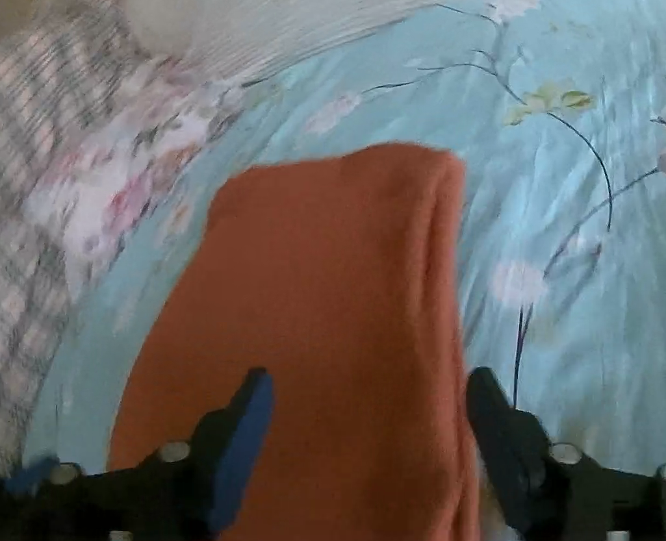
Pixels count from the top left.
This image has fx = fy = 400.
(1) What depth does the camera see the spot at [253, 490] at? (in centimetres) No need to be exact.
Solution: 15 centimetres
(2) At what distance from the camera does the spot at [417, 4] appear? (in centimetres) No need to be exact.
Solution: 40 centimetres
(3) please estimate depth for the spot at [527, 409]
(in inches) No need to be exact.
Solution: 6 inches
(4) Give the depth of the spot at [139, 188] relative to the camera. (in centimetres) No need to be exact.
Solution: 57 centimetres
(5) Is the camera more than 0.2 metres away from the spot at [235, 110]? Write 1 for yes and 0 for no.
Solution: 1
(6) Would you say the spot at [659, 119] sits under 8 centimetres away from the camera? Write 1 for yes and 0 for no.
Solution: 0
